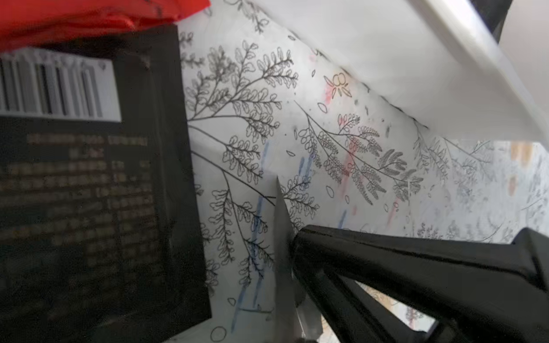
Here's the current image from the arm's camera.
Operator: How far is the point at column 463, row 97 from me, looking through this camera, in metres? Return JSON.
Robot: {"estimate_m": 0.116}
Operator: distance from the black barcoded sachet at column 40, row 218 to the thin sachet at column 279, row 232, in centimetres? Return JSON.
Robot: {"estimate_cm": 7.5}
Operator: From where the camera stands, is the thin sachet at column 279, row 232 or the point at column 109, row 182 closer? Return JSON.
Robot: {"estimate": "point at column 109, row 182"}
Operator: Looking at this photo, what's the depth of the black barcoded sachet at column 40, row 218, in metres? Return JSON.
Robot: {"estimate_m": 0.066}
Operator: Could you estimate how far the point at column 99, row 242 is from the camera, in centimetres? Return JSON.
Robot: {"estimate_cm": 7.4}
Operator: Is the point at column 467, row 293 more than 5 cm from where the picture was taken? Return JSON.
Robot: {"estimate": true}
